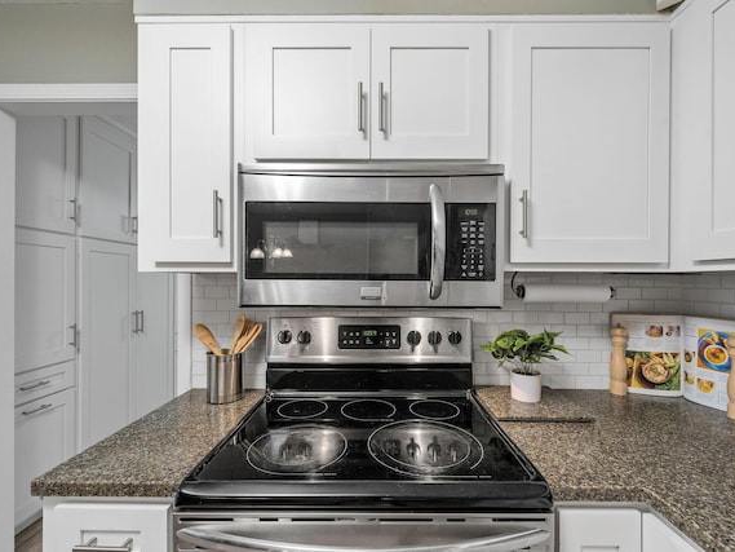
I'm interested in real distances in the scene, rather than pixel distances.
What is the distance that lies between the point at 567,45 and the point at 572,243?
24.6 inches

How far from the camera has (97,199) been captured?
267 cm

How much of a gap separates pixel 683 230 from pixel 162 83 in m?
1.68

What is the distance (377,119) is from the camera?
1249 millimetres

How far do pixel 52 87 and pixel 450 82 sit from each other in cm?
165

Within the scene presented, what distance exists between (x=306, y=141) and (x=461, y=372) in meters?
0.97

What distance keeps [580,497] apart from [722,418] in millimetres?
792

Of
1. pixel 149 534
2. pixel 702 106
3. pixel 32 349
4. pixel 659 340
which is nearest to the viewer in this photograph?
pixel 149 534

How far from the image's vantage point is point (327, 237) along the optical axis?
1251 mm

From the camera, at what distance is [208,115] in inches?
50.0

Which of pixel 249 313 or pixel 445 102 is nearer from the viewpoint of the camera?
pixel 445 102

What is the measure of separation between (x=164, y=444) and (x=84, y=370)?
1.95 meters

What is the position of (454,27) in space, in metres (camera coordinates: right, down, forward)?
(0.27, -0.79, 1.25)

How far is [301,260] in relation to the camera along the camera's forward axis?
4.12 ft

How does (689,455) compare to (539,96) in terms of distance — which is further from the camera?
(539,96)

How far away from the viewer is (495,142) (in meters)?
1.26

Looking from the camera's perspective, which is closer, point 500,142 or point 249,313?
point 500,142

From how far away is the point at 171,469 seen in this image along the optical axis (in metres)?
0.92

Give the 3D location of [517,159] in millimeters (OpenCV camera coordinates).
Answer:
(475, -369, 1248)

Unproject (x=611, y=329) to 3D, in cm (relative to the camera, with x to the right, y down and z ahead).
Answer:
(94, 20, 151)

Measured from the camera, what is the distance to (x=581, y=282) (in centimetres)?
156

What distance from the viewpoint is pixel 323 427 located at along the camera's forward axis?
1.21 metres

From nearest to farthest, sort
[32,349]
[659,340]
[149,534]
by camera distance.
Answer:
[149,534]
[659,340]
[32,349]
